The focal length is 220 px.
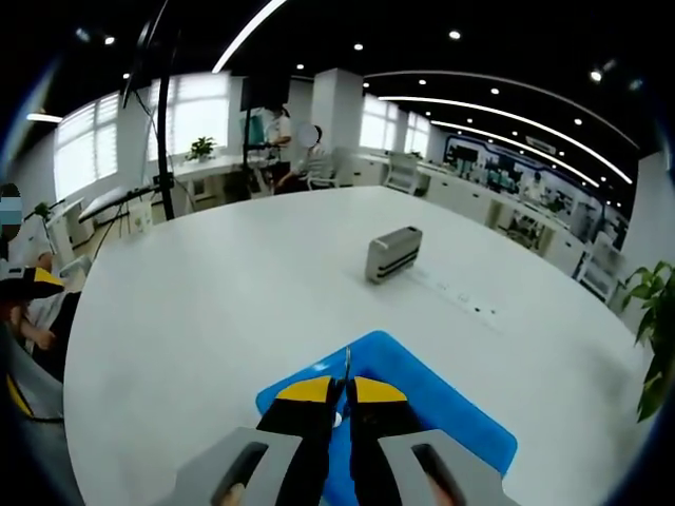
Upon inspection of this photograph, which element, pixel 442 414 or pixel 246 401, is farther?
pixel 246 401

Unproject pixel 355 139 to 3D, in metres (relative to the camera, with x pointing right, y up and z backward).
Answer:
(0.316, 2.633, -3.922)

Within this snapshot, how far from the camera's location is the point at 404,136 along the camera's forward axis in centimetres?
539.1

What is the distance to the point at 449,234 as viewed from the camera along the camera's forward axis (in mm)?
566

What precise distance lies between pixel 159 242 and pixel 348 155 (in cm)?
215.3

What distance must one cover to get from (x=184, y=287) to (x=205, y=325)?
0.319 feet

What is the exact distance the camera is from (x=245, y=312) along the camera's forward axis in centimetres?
25.5

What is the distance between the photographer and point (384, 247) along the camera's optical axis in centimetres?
30.1

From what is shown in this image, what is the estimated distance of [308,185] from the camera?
2043mm

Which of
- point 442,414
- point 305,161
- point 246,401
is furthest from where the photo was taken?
point 305,161

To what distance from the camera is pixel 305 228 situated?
48.5cm

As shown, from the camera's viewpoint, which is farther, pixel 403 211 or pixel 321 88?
pixel 321 88

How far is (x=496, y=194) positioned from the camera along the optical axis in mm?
2115

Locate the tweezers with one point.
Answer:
[347, 367]

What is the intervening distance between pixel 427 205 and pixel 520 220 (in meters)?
3.641

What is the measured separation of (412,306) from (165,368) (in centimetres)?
32.0

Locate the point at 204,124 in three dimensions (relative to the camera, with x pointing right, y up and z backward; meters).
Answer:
(-2.446, 2.628, -2.816)

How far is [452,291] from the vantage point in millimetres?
337
